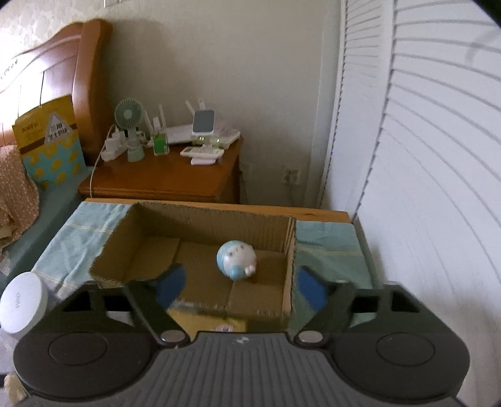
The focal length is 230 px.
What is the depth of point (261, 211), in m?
0.399
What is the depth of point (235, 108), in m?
0.796
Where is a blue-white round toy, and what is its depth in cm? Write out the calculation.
Location: (235, 257)
Edge pixels: (217, 265), (255, 254)
Size in pixels = sqrt((255 - 217)^2 + (265 - 254)^2) = 40 px
True size: about 4.7 cm
Distance from the camera = focal length * true size / size in pixels = 230 * 4.7 / 40 = 27.0 cm
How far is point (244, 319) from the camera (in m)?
0.195
